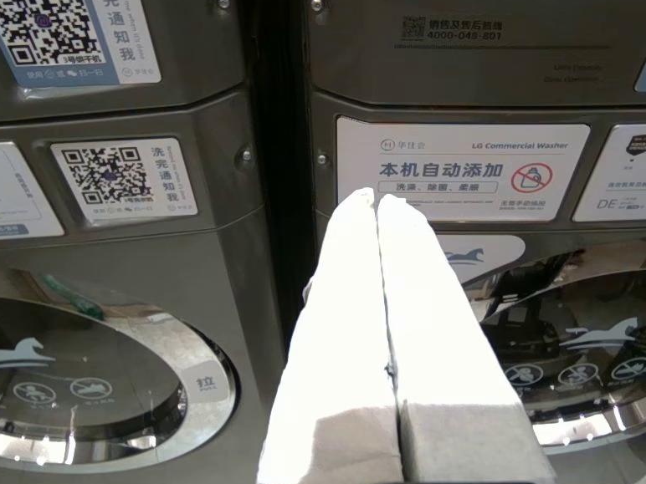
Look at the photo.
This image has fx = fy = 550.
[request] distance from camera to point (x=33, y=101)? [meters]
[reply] 0.393
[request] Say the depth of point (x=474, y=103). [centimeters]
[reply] 40.3
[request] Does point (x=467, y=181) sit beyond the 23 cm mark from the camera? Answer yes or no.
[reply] Yes.
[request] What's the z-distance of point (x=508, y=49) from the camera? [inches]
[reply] 14.5
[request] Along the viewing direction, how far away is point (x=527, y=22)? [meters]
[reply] 0.354
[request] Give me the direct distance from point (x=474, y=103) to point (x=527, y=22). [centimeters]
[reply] 6.6
